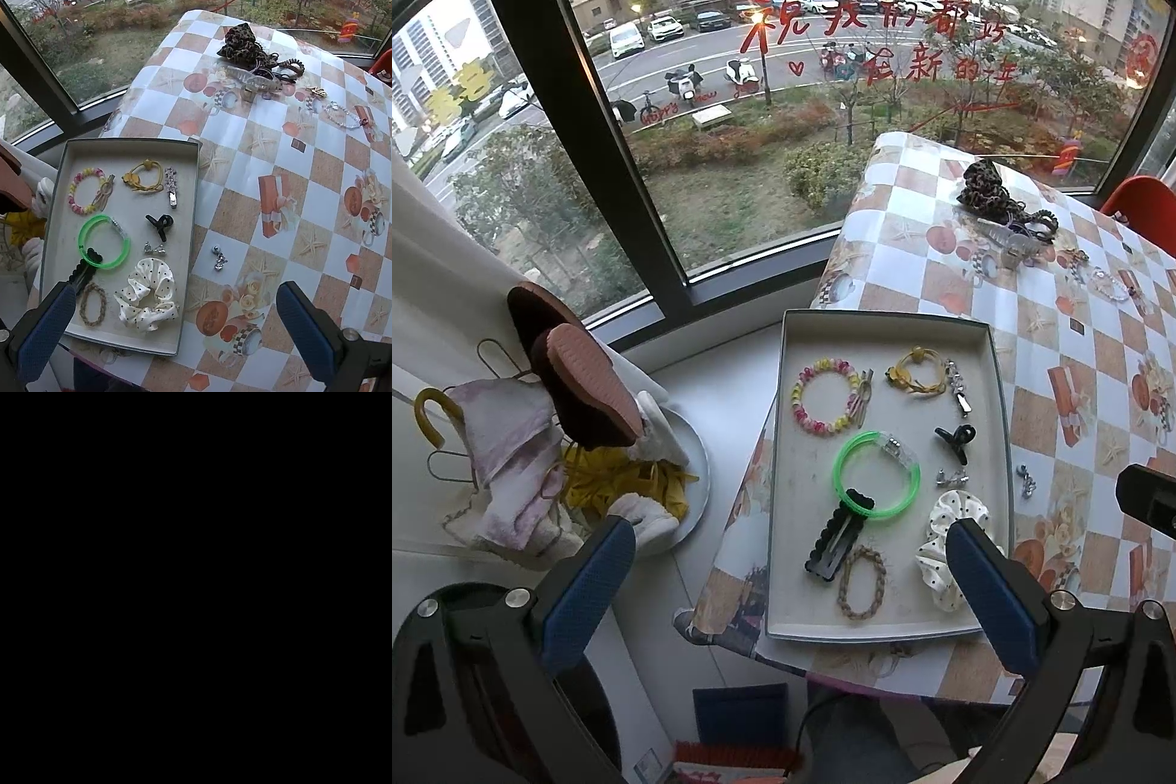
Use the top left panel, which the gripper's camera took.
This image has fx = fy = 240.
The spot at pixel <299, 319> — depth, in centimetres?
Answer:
8.7
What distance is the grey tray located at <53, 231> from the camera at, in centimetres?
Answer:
31.3
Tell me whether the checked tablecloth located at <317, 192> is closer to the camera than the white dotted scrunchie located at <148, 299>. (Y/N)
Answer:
N
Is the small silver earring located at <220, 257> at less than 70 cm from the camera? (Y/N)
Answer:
Y
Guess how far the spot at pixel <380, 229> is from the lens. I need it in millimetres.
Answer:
335
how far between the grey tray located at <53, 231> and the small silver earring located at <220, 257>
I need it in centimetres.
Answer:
25.2
